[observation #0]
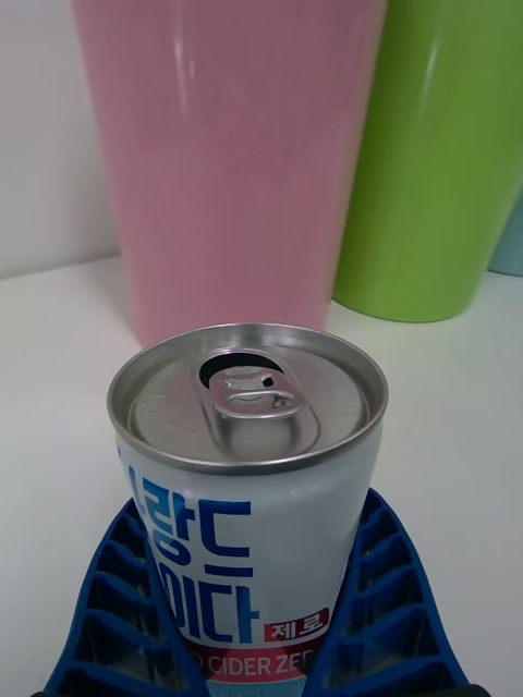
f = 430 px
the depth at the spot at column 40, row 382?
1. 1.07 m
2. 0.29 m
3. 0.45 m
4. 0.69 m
2. 0.29 m
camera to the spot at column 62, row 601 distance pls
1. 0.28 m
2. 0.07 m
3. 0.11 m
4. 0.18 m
4. 0.18 m
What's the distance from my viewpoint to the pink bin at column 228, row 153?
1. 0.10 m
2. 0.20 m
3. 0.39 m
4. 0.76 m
2. 0.20 m
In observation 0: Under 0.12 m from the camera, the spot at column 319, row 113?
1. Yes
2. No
2. No
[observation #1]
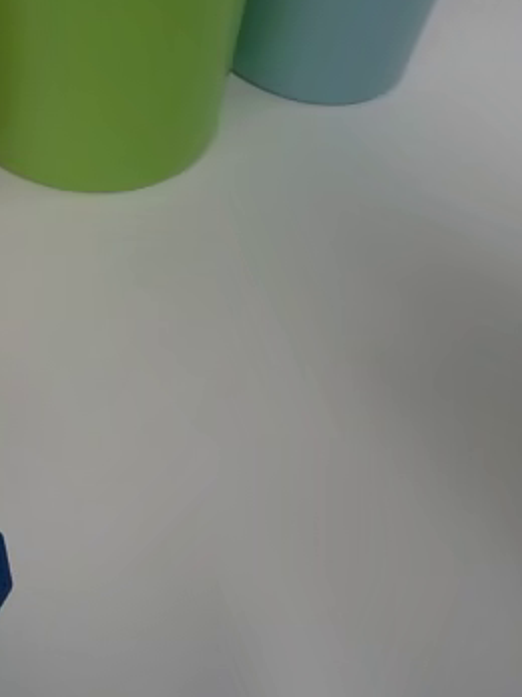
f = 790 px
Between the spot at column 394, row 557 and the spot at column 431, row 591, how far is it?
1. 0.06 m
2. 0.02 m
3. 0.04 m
2. 0.02 m
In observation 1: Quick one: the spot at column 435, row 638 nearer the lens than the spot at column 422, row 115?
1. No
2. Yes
2. Yes
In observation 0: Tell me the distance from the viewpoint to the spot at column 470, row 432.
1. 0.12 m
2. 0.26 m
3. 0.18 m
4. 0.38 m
2. 0.26 m
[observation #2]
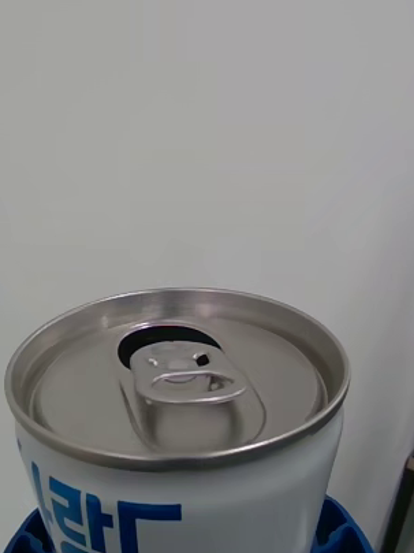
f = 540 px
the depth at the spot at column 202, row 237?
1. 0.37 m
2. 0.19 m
1. 0.37 m
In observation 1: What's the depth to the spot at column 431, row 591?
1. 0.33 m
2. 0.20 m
1. 0.33 m
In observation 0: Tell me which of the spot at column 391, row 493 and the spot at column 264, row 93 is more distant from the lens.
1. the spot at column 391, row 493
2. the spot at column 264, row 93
1. the spot at column 391, row 493
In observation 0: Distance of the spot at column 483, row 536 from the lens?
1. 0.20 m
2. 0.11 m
1. 0.20 m
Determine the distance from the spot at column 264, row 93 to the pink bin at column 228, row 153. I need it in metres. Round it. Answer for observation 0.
0.03 m
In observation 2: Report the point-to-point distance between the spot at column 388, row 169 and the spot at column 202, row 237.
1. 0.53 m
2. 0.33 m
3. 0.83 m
2. 0.33 m
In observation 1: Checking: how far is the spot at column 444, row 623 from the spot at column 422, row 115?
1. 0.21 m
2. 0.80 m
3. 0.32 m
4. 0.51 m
3. 0.32 m
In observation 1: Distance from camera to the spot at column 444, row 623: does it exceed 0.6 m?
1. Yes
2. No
2. No
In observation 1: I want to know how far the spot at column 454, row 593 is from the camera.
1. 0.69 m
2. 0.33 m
2. 0.33 m
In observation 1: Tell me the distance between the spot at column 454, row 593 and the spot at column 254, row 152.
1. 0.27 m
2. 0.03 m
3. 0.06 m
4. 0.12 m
1. 0.27 m
